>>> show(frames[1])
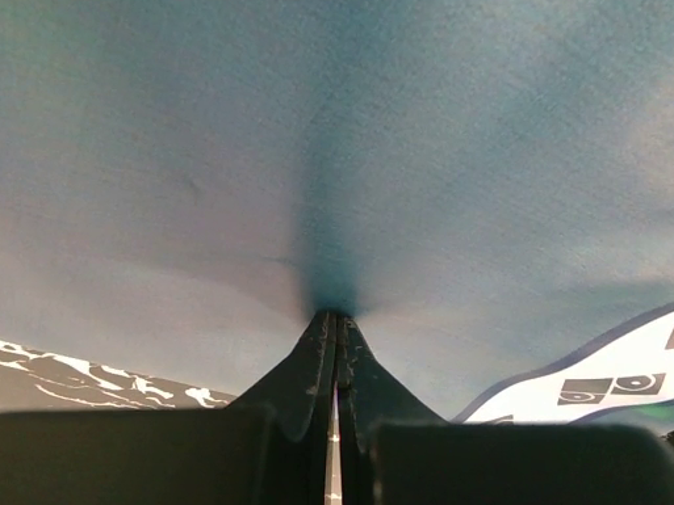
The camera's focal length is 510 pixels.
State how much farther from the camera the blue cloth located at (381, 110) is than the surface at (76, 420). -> ~0.055 m.
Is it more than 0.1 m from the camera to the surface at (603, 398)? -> Yep.
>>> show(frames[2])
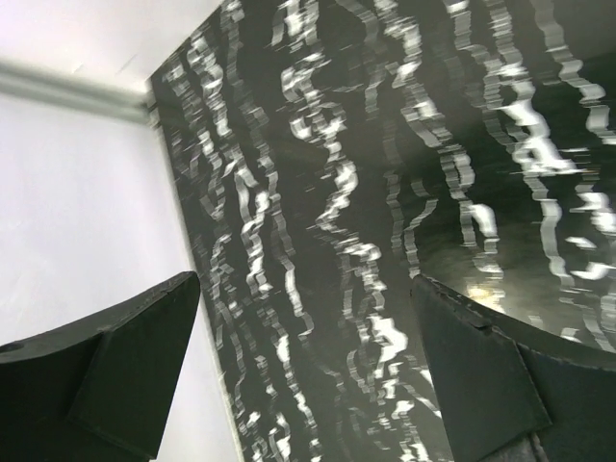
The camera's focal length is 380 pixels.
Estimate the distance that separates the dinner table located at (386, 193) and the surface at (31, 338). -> ~0.288 m.
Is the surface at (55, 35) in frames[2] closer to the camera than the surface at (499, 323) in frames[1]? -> Nope.
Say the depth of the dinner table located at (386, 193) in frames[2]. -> ~0.333 m.
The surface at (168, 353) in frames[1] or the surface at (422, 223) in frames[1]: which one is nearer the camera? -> The surface at (422, 223) in frames[1].
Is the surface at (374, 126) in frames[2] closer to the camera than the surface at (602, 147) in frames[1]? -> Nope.
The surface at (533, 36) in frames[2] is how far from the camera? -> ~0.265 m.
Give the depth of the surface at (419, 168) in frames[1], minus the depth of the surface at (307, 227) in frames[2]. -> -0.284 m.
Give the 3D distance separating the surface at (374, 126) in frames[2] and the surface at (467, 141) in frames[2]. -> ~0.082 m.
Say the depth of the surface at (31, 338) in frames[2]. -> ~0.083 m.
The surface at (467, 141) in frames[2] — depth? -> ~0.293 m.
